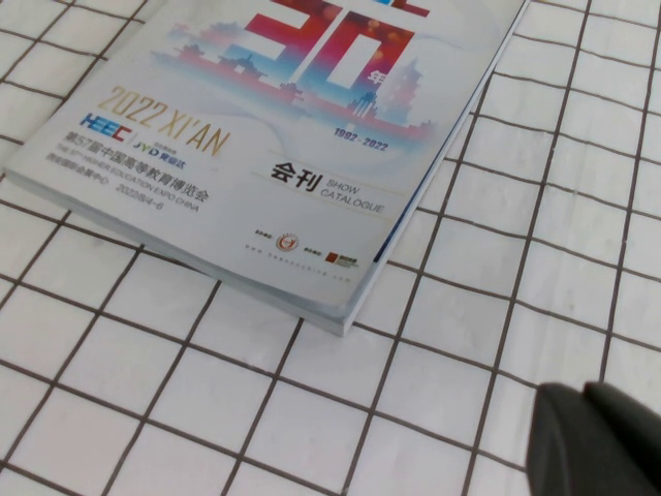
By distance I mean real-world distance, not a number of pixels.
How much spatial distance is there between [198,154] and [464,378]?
0.20m

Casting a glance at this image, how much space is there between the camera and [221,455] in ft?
0.95

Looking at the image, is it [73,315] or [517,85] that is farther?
[517,85]

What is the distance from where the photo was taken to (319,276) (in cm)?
32.7

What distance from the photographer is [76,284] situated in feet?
1.10

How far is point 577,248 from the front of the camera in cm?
34.8

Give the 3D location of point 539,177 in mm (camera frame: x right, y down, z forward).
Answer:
(129, -53, 375)

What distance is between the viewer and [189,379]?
30.8 centimetres

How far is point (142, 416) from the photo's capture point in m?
0.30

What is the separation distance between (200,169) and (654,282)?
0.852 ft

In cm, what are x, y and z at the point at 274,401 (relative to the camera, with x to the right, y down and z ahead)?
(-2.5, 6.7, 30.2)

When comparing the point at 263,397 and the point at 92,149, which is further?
the point at 92,149

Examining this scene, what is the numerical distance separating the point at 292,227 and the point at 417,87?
13.4 cm

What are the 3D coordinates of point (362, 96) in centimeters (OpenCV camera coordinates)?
(2.3, -10.7, 39.5)

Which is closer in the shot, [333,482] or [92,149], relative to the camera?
[333,482]

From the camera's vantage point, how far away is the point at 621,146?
38.8cm

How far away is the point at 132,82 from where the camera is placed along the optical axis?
39.8 centimetres

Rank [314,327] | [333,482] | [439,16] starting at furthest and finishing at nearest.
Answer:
[439,16]
[314,327]
[333,482]

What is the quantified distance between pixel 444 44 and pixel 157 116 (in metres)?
0.20

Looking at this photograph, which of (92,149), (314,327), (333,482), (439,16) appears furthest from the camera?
(439,16)

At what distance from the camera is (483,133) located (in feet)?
1.29
